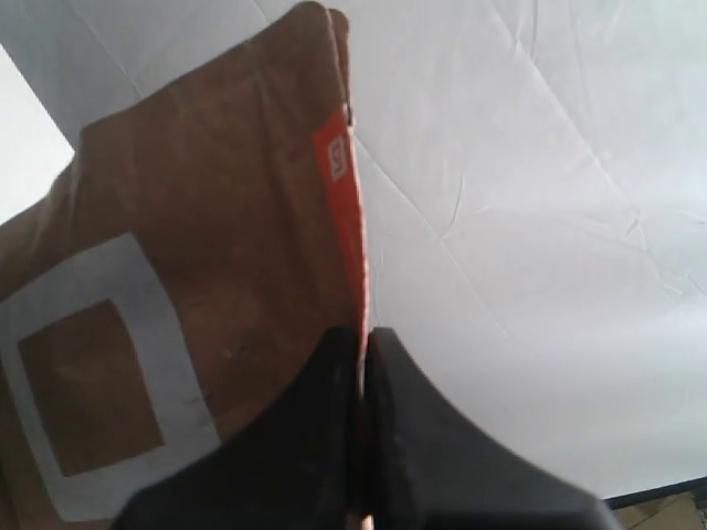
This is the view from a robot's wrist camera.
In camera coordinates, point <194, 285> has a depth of 0.156 meters.
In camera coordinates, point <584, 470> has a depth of 0.890 meters.
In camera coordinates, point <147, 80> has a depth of 0.863 meters.
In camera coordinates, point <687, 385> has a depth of 0.800 meters.
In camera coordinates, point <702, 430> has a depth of 0.814 meters.
